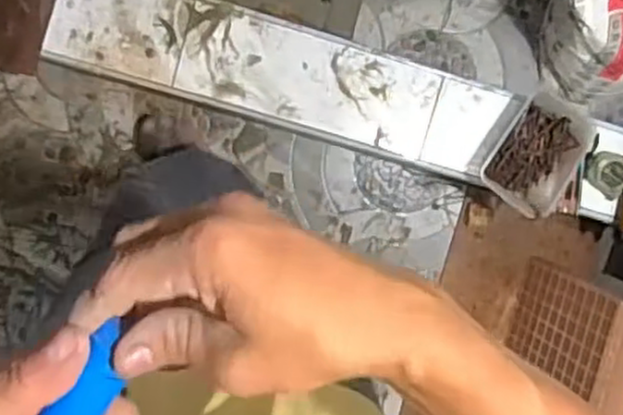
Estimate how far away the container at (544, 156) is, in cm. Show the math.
Edges: (571, 105), (510, 207)
Actual size ≈ 18.7 cm
Size in pixels = √((571 - 510)² + (207 - 105)²) = 119 px
Focal length ≈ 740 px
Depth = focal length × actual size / size in pixels = 740 × 18.7 / 119 = 116.3 cm
